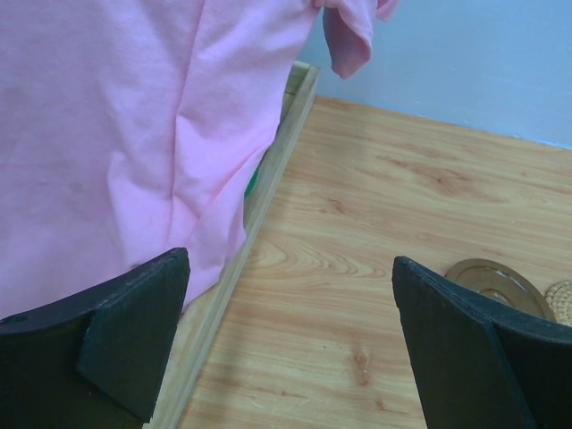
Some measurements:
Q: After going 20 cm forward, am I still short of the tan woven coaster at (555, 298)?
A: no
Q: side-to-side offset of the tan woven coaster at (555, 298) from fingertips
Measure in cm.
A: 27 cm to the right
